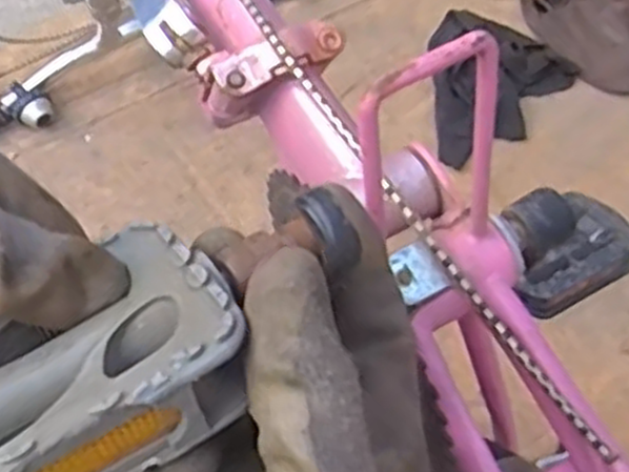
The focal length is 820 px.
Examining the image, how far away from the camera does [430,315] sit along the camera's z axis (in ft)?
1.207

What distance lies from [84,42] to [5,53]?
0.117 m

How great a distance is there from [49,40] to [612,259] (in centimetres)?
75.1

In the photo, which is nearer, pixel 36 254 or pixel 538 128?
pixel 36 254

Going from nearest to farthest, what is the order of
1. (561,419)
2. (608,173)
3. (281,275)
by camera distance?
(281,275), (561,419), (608,173)

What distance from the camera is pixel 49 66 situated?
972 millimetres

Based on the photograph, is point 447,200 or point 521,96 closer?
point 447,200

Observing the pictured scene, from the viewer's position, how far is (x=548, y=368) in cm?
36.1

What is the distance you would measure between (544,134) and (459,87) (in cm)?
12.0

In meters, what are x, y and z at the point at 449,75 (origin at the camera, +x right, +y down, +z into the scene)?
(0.169, -0.201, 1.027)

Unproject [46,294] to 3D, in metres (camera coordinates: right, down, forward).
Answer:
(-0.064, 0.014, 0.196)

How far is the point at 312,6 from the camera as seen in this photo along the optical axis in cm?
107.2

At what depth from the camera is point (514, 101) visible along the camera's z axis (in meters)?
1.022

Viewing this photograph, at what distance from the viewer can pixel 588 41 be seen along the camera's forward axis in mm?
1035

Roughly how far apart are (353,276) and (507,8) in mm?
938

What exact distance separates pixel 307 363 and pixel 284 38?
0.253 meters

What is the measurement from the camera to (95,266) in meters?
0.205

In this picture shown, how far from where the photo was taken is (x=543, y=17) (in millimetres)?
1050

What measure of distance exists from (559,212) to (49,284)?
0.262 metres

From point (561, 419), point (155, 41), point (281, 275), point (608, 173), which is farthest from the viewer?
point (608, 173)

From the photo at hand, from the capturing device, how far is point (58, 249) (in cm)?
19.7

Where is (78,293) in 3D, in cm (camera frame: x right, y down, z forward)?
(-5.8, 1.4, 20.2)

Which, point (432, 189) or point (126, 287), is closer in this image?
point (126, 287)
